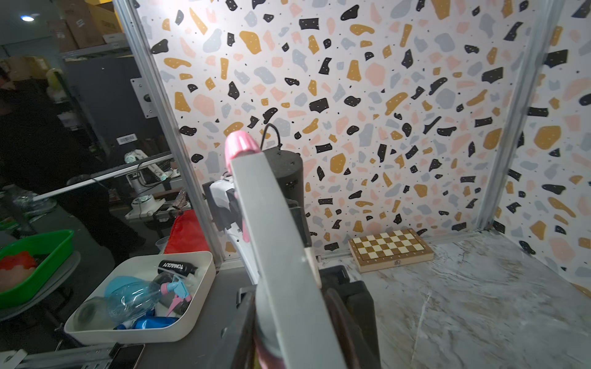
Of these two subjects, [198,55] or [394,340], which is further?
[198,55]

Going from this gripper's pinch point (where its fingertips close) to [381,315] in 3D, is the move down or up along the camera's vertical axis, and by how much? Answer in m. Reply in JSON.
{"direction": "down", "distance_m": 0.276}

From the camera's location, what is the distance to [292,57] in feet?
1.867

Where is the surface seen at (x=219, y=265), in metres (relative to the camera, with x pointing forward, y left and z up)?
(0.760, 0.266, -0.282)

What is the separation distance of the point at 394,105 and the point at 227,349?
70.6 cm

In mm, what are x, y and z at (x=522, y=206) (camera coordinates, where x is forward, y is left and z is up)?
(657, -735, -69)

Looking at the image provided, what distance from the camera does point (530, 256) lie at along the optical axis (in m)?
0.634

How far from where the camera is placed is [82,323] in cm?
59.1

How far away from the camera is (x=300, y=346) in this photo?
0.063 meters

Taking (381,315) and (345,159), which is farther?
(345,159)

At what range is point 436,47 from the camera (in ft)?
1.857

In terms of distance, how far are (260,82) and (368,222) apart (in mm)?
590

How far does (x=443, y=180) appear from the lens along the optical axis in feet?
2.374

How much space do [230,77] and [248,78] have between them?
0.048 metres

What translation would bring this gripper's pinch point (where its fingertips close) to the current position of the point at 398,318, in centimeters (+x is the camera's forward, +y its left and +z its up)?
(43.9, -27.6, -27.5)

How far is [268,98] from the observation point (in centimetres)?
60.5

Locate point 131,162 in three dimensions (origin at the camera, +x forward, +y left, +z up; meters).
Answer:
(0.695, 0.535, 0.065)

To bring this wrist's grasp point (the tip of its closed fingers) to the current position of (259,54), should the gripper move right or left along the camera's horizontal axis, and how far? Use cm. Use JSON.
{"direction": "left", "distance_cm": 8.7}

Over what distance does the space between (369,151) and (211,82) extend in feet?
1.693

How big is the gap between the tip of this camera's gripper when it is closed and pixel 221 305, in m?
0.653

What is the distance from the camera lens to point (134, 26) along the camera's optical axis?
491 millimetres

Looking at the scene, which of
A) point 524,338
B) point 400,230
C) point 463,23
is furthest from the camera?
point 400,230

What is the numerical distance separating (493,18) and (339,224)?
693mm

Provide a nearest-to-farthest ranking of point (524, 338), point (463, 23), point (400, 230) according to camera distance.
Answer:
point (524, 338)
point (463, 23)
point (400, 230)

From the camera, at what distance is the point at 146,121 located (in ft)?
2.255

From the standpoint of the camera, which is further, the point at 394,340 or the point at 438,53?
the point at 438,53

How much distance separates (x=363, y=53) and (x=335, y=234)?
0.567 metres
